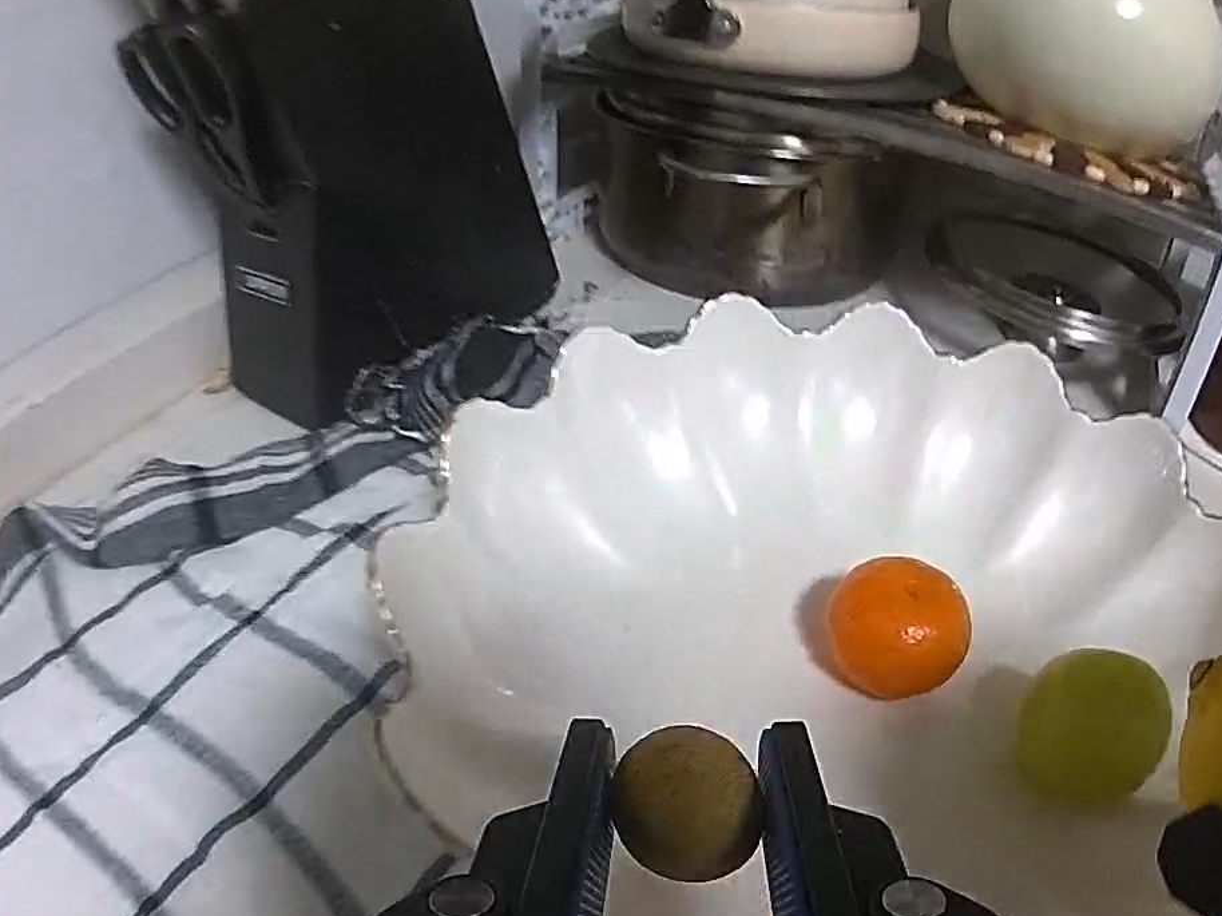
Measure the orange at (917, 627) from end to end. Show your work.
Actual span ≈ 4.6 cm
Edge pixels: (826, 627), (971, 627)
Span in pixels = 971 − 826 = 145 px
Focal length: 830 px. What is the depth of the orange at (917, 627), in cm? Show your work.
Distance from the camera = focal length × actual span / span in pixels = 830 × 4.6 / 145 = 26.3 cm
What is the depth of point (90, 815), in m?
0.209
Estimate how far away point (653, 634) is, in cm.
27.9
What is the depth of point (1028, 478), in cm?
31.2
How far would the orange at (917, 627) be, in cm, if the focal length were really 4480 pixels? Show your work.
Distance from the camera = focal length × actual span / span in pixels = 4480 × 4.6 / 145 = 142.1 cm
